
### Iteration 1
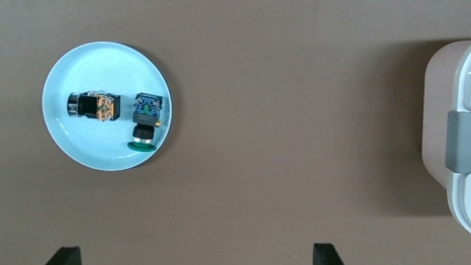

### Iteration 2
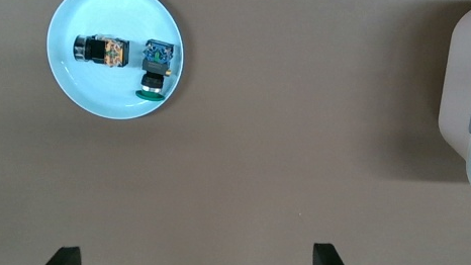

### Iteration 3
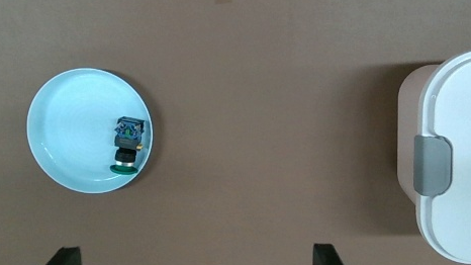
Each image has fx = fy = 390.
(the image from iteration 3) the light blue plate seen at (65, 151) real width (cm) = 18.5
